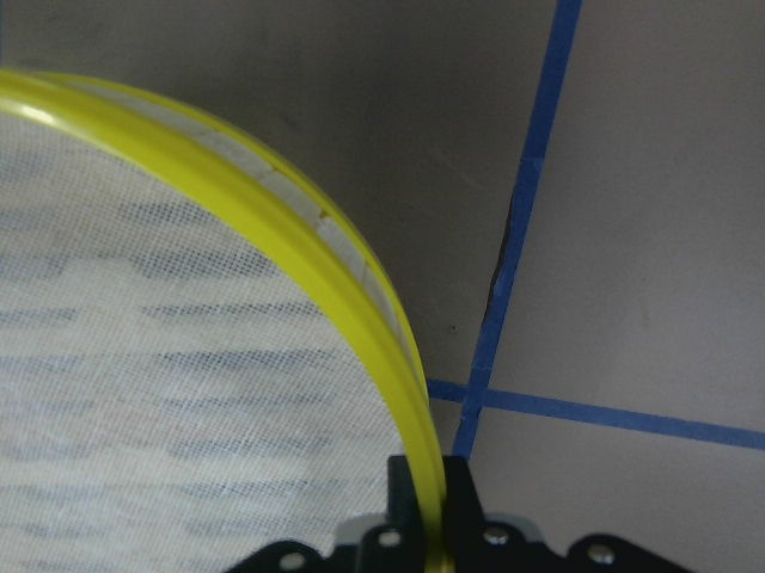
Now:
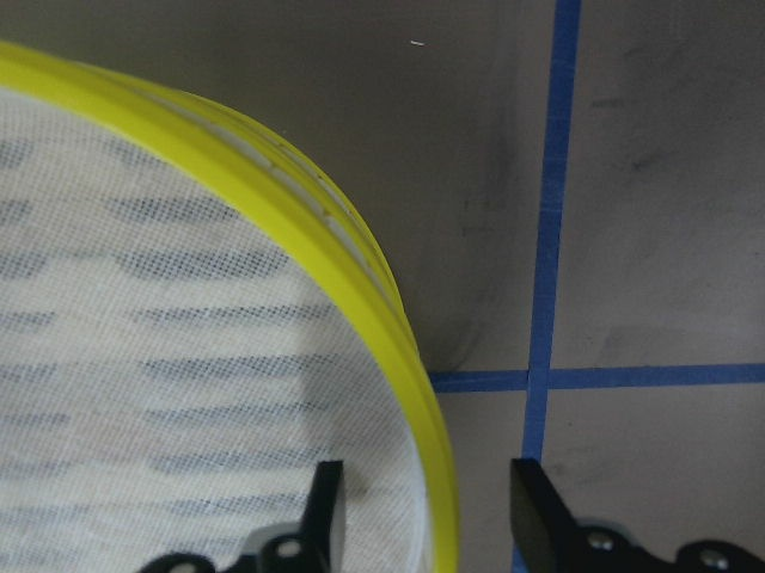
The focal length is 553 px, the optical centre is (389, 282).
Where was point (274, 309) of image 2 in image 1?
moved
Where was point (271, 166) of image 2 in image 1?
moved
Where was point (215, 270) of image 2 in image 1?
moved
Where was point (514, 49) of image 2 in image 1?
out of view
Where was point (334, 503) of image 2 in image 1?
on the gripper
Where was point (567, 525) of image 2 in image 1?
on the gripper
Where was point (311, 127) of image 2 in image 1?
out of view
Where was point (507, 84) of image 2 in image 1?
out of view
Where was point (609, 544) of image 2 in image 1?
on the gripper
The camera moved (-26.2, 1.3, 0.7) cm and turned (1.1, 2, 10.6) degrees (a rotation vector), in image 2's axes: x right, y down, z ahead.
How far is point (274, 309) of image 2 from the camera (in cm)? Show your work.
Same point in image 1: it moved, so can't triangulate
Depth ~ 14.2 cm
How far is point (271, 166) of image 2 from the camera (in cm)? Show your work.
Same point in image 1: it moved, so can't triangulate
Depth ~ 11.5 cm
